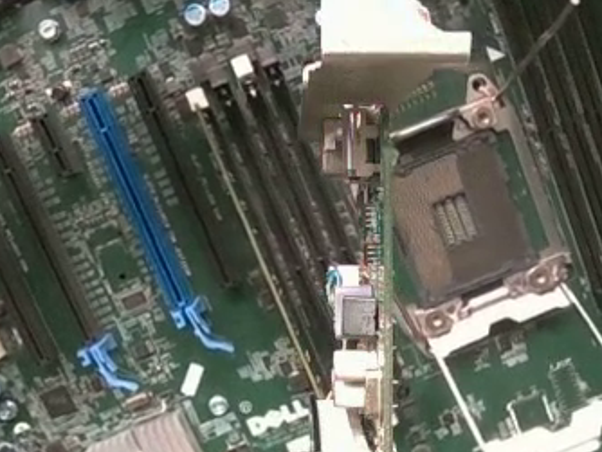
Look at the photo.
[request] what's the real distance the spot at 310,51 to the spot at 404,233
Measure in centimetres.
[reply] 8.1 centimetres
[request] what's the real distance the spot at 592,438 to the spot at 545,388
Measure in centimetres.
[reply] 5.4 centimetres
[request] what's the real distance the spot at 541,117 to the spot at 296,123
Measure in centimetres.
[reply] 10.0 centimetres
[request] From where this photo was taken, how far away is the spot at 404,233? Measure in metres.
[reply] 0.290 metres
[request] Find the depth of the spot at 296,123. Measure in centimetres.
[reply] 28.2 centimetres
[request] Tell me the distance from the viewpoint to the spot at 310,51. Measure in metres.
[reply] 0.285 metres
